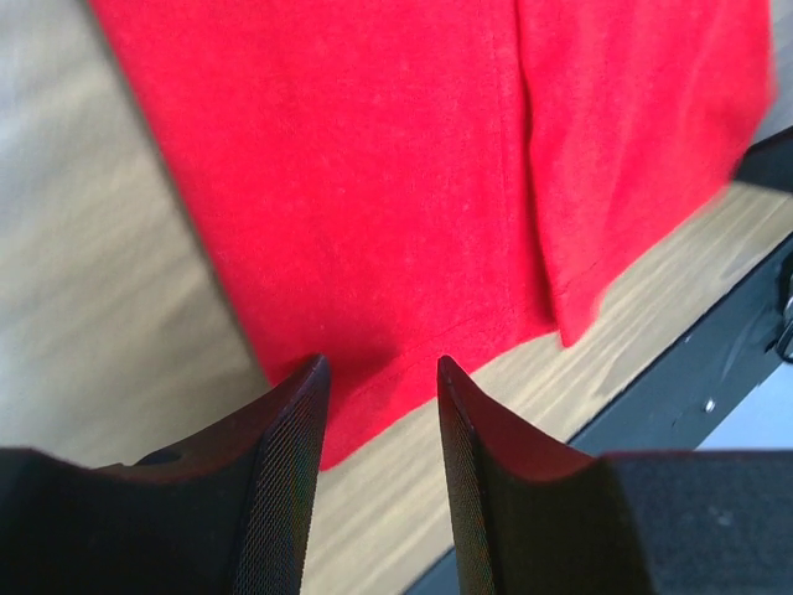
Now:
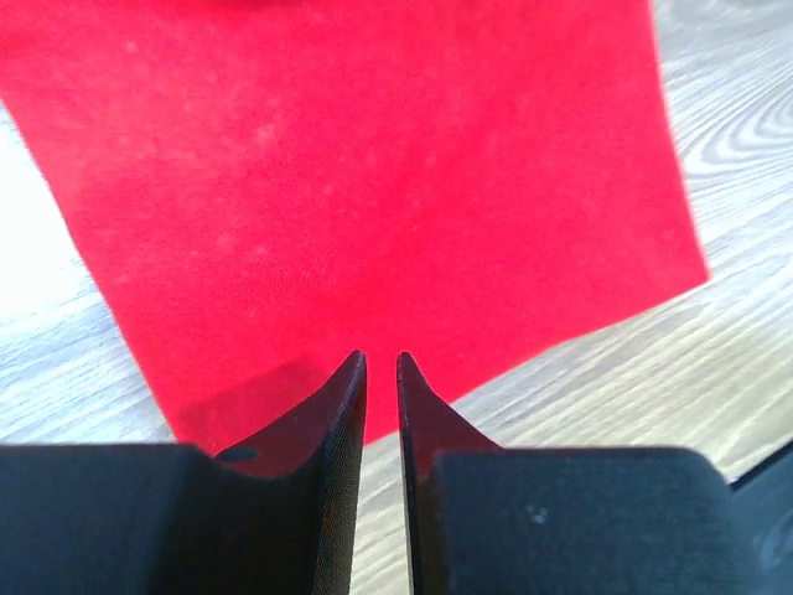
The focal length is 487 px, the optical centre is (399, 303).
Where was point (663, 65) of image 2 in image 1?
out of view
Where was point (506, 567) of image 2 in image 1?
on the gripper
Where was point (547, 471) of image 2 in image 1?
on the gripper
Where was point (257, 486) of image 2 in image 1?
on the gripper
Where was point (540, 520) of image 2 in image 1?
on the gripper
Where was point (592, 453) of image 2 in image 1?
on the gripper
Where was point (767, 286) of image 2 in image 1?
out of view
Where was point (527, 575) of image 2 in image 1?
on the gripper
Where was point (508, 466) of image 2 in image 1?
on the gripper
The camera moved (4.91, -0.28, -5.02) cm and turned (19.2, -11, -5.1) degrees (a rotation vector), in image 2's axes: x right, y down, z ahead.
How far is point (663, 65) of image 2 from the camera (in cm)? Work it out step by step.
Same point in image 1: out of view, so can't triangulate
Depth ≈ 22.8 cm
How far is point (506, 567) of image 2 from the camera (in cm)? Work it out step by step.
Same point in image 1: it moves with the camera, so can't triangulate
Depth ≈ 2.9 cm
